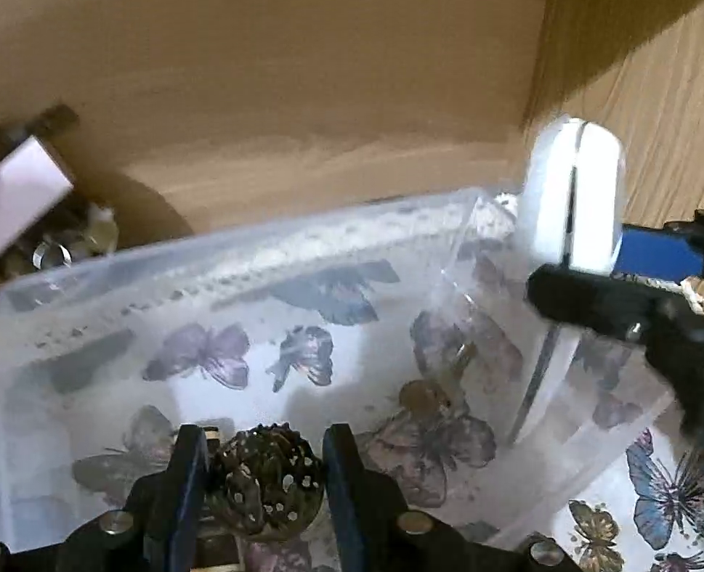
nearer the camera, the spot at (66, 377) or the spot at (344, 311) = spot at (66, 377)
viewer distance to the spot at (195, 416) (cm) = 18.9
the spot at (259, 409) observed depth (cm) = 19.9
